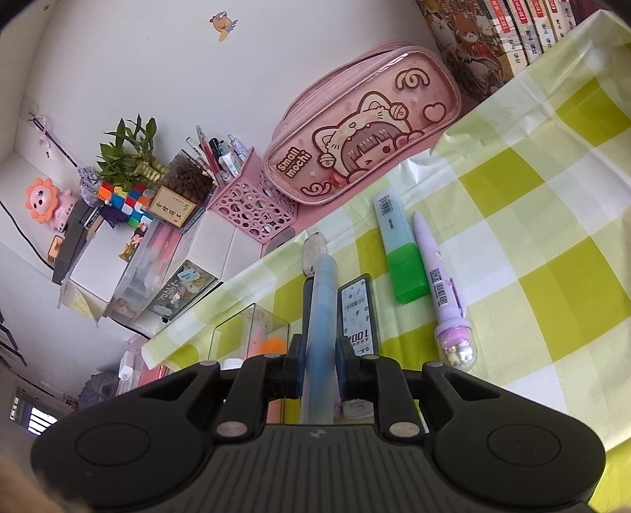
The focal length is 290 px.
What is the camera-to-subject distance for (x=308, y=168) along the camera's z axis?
296mm

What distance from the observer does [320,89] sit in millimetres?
248

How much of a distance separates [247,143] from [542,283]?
36.8 cm

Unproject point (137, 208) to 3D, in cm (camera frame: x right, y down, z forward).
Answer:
(-26.4, -9.5, 36.6)

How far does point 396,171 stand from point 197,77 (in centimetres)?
27.1

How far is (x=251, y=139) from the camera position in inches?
14.15

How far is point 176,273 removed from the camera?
321 mm

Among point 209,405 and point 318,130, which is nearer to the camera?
point 209,405

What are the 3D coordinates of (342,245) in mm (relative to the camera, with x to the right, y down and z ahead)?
(25, -27, 280)

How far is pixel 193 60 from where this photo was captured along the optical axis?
266 millimetres

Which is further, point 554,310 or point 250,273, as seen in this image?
point 250,273

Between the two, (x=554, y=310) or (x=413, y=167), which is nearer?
(x=554, y=310)

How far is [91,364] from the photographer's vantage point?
3.284 feet

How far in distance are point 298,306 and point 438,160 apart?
18.7 cm

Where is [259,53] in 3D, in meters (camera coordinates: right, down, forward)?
(-0.068, -0.260, 0.270)

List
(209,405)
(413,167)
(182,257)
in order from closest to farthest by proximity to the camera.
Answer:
1. (209,405)
2. (413,167)
3. (182,257)

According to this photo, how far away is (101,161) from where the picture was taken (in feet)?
1.133

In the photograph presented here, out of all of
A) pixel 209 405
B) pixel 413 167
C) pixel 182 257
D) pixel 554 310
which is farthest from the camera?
pixel 182 257

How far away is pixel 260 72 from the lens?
0.289 meters

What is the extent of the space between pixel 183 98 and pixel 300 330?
0.325 metres

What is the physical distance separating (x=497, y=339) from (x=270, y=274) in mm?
252

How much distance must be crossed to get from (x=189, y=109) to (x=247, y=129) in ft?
0.281

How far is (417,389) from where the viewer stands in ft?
0.273
